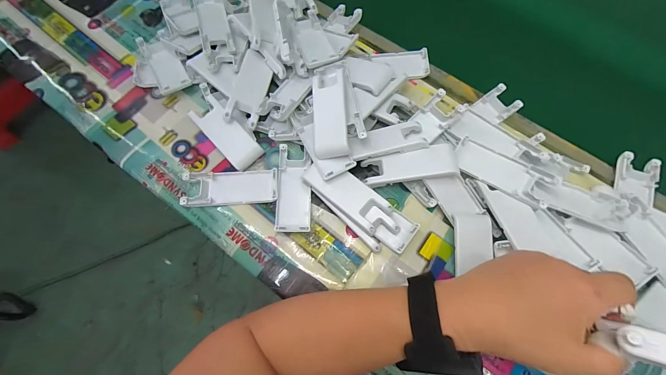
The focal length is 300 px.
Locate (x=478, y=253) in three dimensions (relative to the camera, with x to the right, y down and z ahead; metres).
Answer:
(0.152, 0.069, 0.318)

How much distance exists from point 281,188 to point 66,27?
400 millimetres

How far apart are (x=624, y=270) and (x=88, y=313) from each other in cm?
135.2

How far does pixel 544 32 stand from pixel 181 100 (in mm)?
600

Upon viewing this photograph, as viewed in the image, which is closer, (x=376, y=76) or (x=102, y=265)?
(x=376, y=76)

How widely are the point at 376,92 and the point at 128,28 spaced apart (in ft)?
1.220

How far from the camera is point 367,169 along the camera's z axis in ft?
1.194

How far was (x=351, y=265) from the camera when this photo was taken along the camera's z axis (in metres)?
0.328

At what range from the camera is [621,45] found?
1.663 feet

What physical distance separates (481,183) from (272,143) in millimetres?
247

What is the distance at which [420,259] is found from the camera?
33.3cm

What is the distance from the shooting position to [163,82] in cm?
38.7

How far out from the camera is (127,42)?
1.404 feet

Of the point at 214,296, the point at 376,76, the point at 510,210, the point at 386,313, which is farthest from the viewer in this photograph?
the point at 214,296

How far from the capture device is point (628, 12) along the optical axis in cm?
49.3

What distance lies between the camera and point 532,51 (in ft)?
1.784

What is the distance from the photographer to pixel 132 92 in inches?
15.64

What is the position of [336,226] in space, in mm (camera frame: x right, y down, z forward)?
(4, 45, 347)

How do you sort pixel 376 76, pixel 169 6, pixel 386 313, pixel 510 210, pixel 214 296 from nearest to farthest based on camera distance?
pixel 386 313 < pixel 510 210 < pixel 376 76 < pixel 169 6 < pixel 214 296

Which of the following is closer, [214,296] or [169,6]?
[169,6]

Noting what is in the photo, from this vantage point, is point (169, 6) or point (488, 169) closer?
point (488, 169)

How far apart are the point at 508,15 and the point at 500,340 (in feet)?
1.794

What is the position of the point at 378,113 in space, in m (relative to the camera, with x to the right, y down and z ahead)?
(0.055, -0.089, 0.365)
